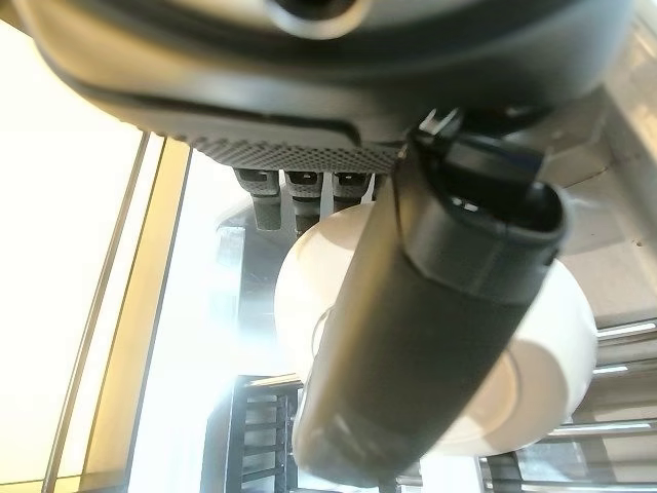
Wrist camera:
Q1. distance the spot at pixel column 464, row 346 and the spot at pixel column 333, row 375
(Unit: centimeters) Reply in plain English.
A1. The spot at pixel column 464, row 346 and the spot at pixel column 333, row 375 are 3.0 cm apart.

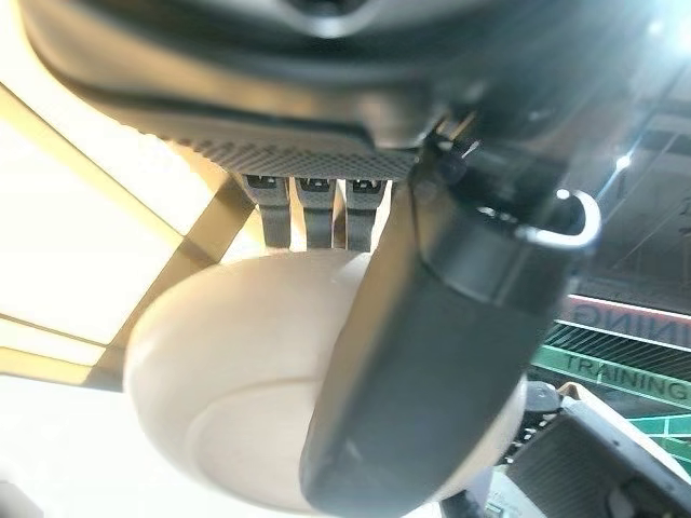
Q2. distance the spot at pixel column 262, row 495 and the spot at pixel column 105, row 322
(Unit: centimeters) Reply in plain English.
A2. The spot at pixel column 262, row 495 and the spot at pixel column 105, row 322 are 7.8 cm apart.

